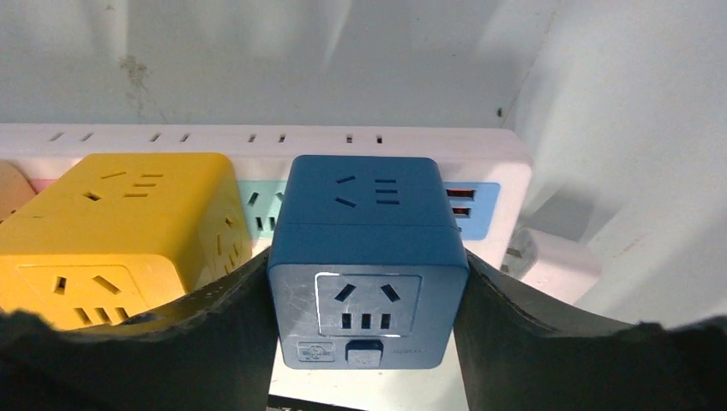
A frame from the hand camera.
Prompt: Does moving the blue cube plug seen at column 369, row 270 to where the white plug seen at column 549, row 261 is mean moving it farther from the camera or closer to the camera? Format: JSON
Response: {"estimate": "farther"}

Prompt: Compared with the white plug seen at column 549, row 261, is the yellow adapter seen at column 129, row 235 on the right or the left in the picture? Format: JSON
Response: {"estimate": "left"}

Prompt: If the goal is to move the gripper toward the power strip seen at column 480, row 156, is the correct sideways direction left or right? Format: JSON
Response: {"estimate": "right"}

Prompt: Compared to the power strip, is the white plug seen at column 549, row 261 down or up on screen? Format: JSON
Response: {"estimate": "down"}

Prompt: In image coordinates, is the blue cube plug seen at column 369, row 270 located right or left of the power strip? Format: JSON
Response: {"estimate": "left"}

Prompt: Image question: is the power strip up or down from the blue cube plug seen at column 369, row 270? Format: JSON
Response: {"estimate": "up"}

